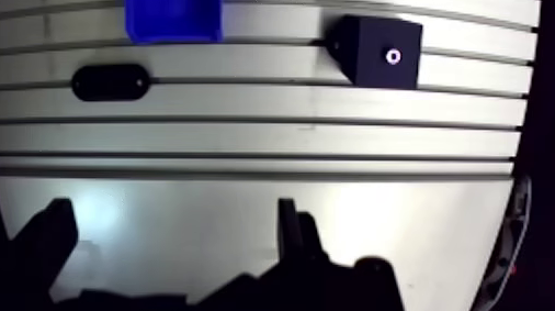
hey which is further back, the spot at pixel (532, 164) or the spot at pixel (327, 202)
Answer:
The spot at pixel (532, 164)
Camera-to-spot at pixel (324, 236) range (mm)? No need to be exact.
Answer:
Roughly 595 mm
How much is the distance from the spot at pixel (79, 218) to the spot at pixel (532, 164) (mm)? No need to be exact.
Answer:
Roughly 1866 mm
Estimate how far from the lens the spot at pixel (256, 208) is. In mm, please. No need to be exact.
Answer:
Roughly 568 mm
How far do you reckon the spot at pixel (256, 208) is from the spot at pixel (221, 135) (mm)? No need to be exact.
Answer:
Roughly 111 mm
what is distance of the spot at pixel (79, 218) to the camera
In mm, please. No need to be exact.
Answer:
Roughly 553 mm
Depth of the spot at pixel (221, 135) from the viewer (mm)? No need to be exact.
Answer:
Roughly 537 mm
